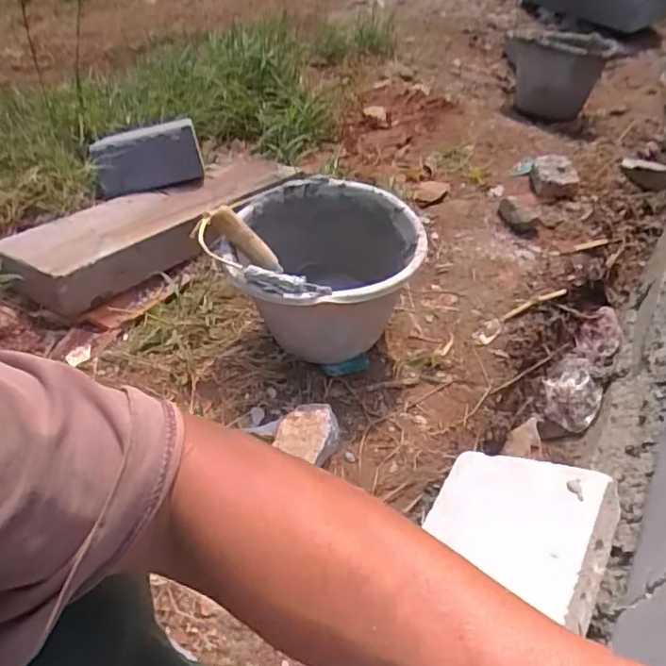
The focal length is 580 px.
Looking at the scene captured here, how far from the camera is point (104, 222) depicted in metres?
1.037

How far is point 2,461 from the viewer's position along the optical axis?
0.210 m

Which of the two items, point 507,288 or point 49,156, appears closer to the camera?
point 507,288

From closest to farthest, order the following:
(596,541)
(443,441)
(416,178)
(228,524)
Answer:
(228,524) → (596,541) → (443,441) → (416,178)

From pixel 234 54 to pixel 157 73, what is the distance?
0.262 m

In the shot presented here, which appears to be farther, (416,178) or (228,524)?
(416,178)

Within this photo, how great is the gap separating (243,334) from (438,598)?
0.778 m

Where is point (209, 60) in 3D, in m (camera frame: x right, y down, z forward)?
(-0.351, -0.775, 1.641)

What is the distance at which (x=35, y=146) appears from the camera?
121.7 centimetres

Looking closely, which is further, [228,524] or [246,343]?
[246,343]

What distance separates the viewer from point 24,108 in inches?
52.56

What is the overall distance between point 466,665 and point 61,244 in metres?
0.949

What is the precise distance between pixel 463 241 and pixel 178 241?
542 mm

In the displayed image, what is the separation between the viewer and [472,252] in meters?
1.105

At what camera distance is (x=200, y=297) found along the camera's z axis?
1.001m

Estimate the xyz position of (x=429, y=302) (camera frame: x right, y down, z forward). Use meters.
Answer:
(0.171, -0.054, 1.019)

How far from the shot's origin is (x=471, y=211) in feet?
3.948

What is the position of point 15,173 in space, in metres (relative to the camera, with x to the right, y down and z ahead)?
(-0.654, -0.329, 1.187)

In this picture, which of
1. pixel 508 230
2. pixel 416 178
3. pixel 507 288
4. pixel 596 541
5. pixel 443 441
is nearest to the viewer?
pixel 596 541

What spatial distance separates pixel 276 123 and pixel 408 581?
1413mm

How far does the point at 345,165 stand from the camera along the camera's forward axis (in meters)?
1.425

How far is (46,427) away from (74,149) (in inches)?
48.66

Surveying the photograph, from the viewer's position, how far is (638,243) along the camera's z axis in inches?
50.38
